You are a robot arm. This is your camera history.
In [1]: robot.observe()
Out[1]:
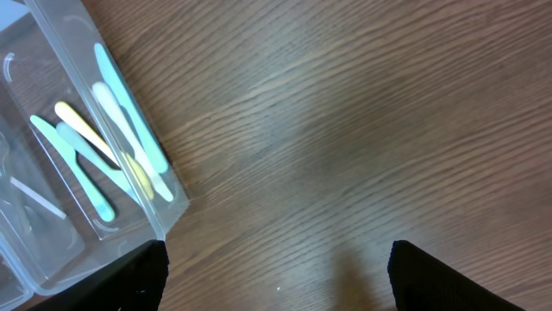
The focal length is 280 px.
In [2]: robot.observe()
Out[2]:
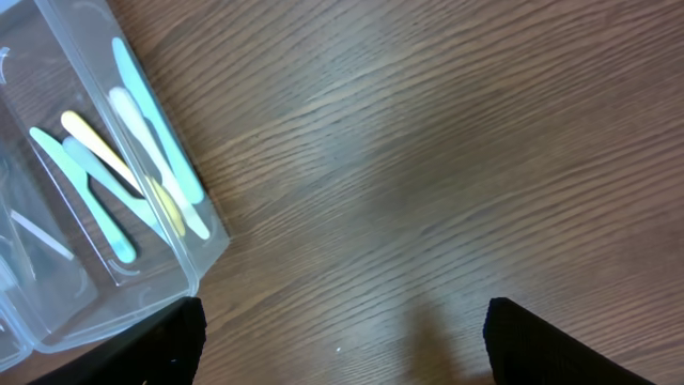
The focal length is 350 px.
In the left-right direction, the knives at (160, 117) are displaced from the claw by 18.1 cm left.
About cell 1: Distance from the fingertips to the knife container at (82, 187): 40.2 cm.
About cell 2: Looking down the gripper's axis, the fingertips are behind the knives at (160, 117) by 27.3 cm.
